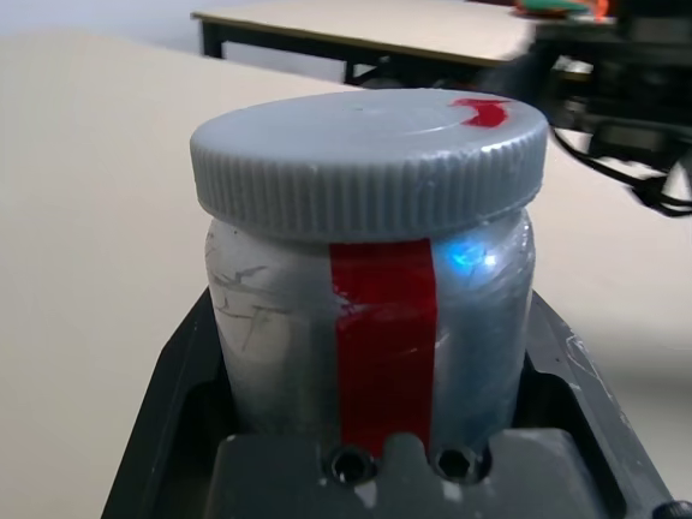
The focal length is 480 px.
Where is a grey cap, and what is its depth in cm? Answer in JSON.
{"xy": [389, 163], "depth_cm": 6.0}
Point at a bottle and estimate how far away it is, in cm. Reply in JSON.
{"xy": [370, 251], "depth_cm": 6.6}
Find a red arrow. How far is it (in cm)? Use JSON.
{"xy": [494, 118], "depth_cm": 7.5}
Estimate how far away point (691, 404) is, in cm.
27.4
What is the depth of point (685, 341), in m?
0.32
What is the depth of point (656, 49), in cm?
18.4
